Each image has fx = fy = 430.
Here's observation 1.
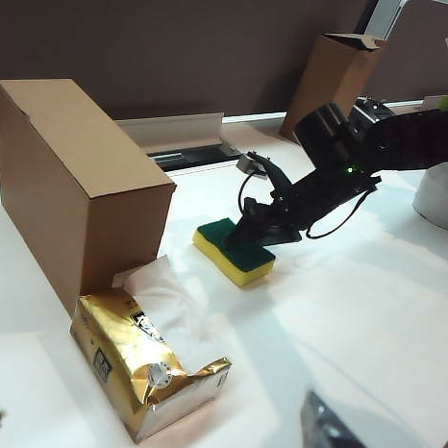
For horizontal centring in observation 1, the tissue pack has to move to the right.
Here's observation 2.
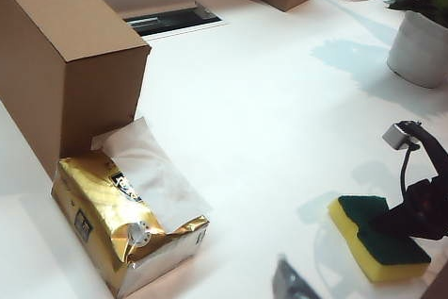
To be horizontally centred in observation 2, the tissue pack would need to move right.
